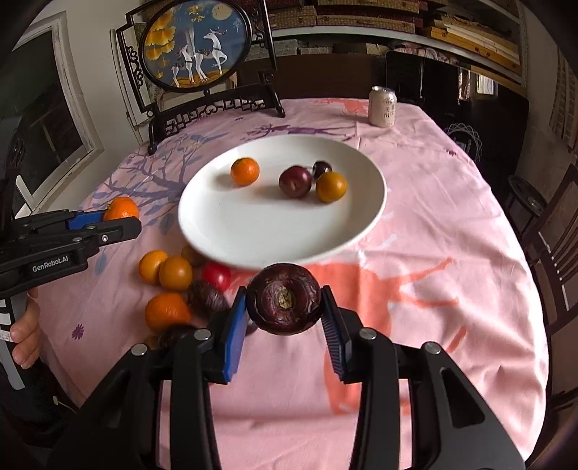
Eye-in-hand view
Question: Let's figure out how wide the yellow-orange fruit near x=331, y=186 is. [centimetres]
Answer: 3.9 cm

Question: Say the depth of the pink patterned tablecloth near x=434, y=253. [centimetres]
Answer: 19.7 cm

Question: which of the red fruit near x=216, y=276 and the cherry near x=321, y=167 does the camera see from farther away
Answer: the cherry

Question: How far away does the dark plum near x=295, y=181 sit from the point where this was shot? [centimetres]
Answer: 25.1 cm

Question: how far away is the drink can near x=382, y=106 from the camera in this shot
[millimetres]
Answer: 388 mm

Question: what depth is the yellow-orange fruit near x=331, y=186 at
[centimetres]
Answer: 24.4 cm

